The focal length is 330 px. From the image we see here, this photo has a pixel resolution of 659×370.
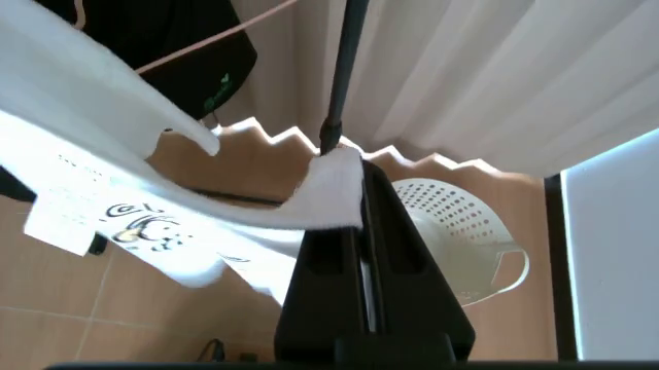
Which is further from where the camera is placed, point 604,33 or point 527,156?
point 527,156

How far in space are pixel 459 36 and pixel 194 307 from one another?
1.181 metres

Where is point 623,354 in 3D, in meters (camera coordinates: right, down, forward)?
(0.925, 0.530, 1.026)

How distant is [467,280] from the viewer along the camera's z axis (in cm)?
106.2

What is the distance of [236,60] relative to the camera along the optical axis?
2.232 ft

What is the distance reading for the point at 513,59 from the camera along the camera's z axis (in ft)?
2.653

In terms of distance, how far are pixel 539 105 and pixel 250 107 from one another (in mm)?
921

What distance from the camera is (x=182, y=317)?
1159 mm

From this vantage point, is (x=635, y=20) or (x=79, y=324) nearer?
(x=635, y=20)

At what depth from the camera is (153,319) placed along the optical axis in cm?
114.7

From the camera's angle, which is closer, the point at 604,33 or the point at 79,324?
the point at 604,33

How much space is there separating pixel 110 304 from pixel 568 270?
1.682 metres

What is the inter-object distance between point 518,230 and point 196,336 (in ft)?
4.349

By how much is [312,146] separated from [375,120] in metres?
0.347

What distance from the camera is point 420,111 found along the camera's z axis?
1.081 metres

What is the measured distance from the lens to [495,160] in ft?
4.348

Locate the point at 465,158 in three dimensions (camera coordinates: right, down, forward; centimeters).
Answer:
(55.8, -10.8, 134.4)

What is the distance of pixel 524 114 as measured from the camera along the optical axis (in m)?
1.023

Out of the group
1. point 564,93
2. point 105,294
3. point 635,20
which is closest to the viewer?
point 635,20

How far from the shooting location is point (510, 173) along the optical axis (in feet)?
4.674

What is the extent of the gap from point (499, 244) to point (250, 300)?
865 millimetres

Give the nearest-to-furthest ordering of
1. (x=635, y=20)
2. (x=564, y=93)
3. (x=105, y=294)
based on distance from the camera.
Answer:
(x=635, y=20)
(x=564, y=93)
(x=105, y=294)

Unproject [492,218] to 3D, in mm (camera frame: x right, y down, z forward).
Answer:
(516, 104, 1037)
